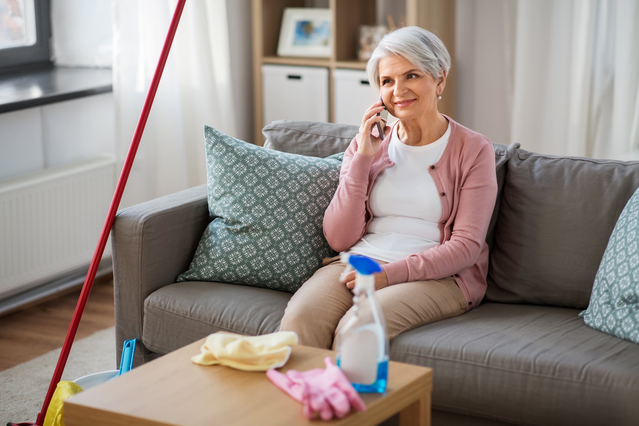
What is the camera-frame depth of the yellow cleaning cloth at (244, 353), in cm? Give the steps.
Opposite edges: (192, 357), (289, 356)
Actual span across the line of sight: about 25.8 cm
Span in pixels = sqrt((289 - 192)^2 + (357 - 356)^2) = 97 px
Focal length: about 1480 px
Depth = focal length * actual span / span in pixels = 1480 * 25.8 / 97 = 393.6 cm
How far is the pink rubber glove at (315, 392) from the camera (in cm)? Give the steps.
Opposite edges: (266, 373), (365, 408)
Actual span across the line of sight: about 26.4 cm
Span in pixels = sqrt((365 - 266)^2 + (408 - 373)^2) = 105 px
Depth = focal length * actual span / span in pixels = 1480 * 26.4 / 105 = 372.1 cm
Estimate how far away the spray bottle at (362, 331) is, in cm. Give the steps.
Opposite edges: (362, 256), (362, 392)
Actual span across the line of sight: about 34.6 cm
Span in pixels = 392 - 256 = 136 px
Depth = focal length * actual span / span in pixels = 1480 * 34.6 / 136 = 376.5 cm
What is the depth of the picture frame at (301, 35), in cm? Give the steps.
Opposite edges: (280, 32), (331, 32)
Actual span across the line of sight: about 22.8 cm
Span in pixels = 331 - 280 = 51 px
Depth = focal length * actual span / span in pixels = 1480 * 22.8 / 51 = 661.6 cm
